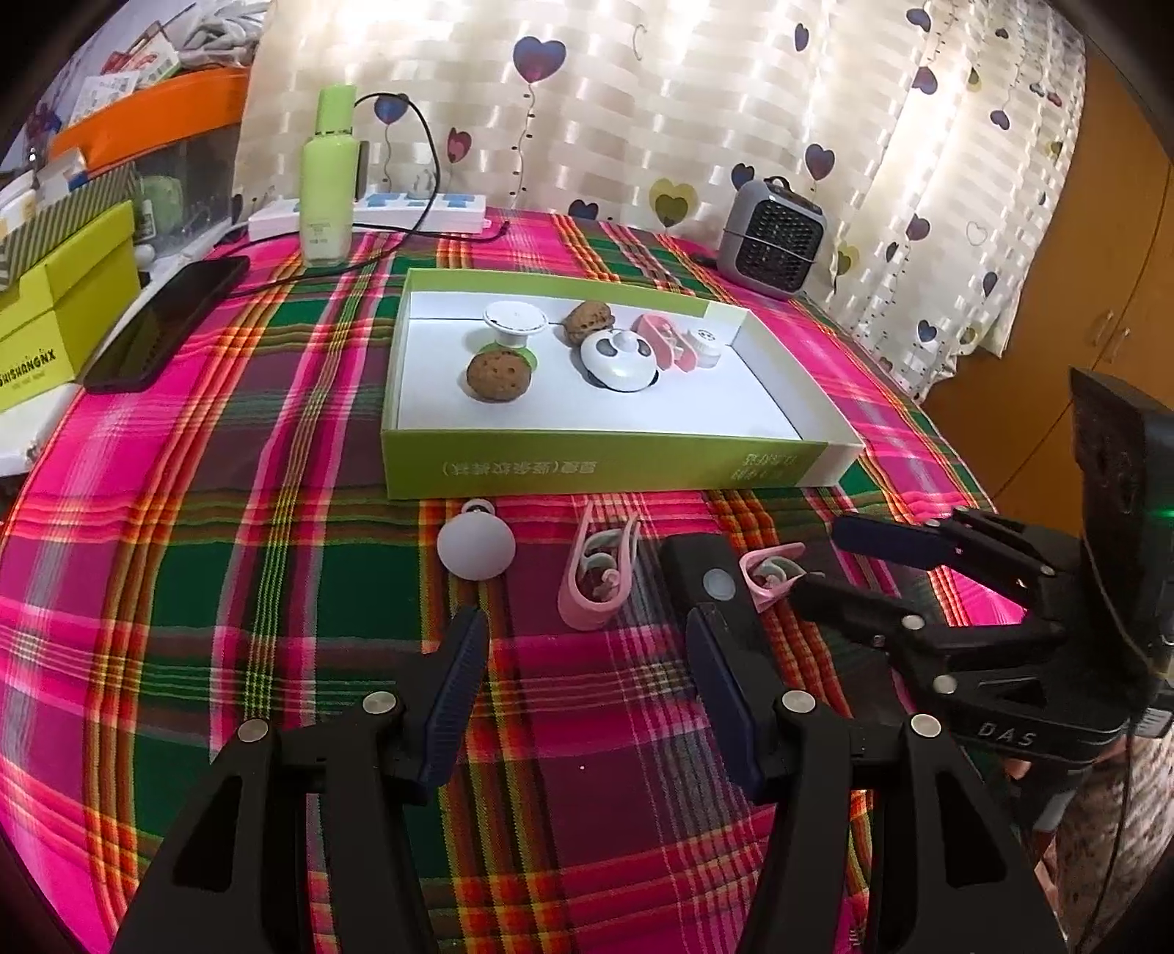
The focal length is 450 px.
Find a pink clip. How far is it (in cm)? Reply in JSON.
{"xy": [585, 610], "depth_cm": 13.8}
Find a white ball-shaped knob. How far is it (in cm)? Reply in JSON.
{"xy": [475, 544], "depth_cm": 14.0}
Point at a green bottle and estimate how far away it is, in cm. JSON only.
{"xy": [332, 153], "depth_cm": 21.4}
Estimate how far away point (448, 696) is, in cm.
8.1
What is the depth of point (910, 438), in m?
0.329
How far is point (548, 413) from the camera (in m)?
0.218
